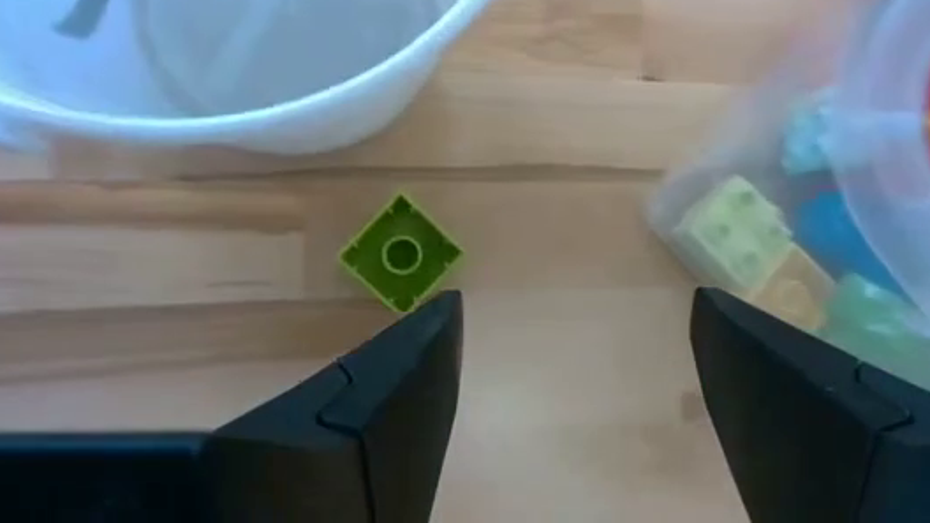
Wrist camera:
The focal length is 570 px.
Judging by the camera image, is 'the gripper is not to the right of the green block at <398, 257>' true or false?
Answer: false
Facing the lens head-on, would the white plastic cup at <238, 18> be off to your left or right?
Answer: right
Is the gripper's horizontal pixel coordinate smaller or larger than the white plastic cup's, when x is measured from the left edge of the camera image?
Answer: larger
Suppose the green block at <398, 257> stays put and the gripper edges left from the camera's view. Does the gap between them shrink?
Answer: yes
